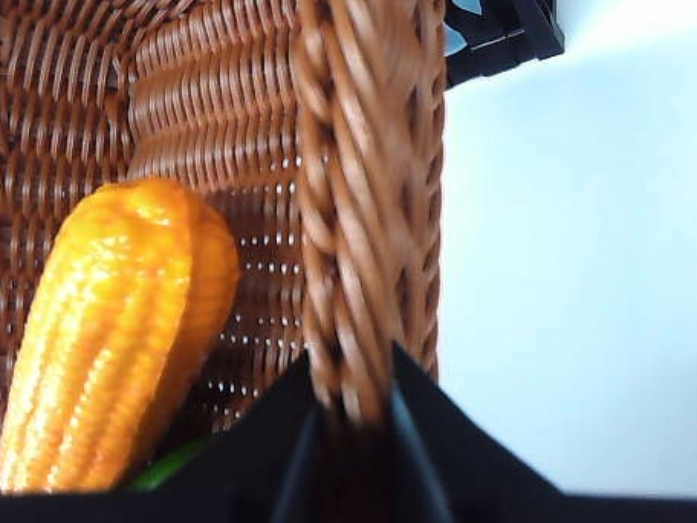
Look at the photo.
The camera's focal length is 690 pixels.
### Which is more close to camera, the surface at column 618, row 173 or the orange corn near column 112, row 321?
I'd say the orange corn near column 112, row 321.

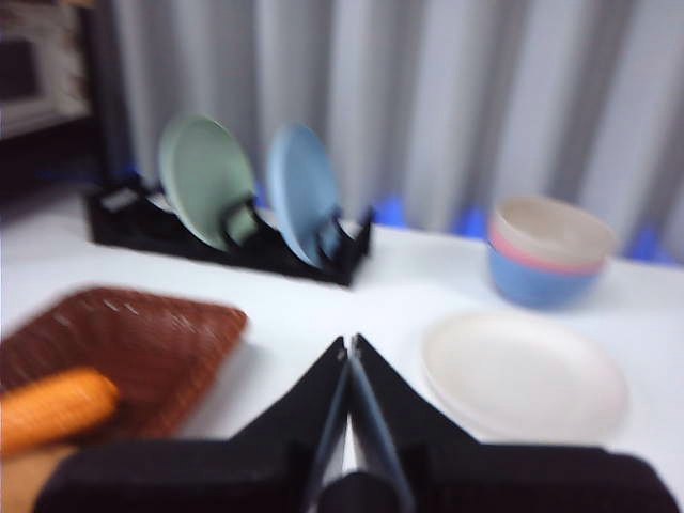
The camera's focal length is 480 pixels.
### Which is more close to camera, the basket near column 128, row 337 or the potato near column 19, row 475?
I'd say the potato.

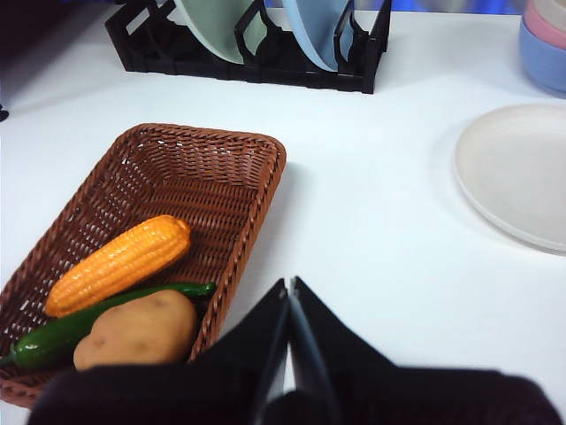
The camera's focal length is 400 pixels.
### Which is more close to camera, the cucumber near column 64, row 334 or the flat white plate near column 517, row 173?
I'd say the cucumber.

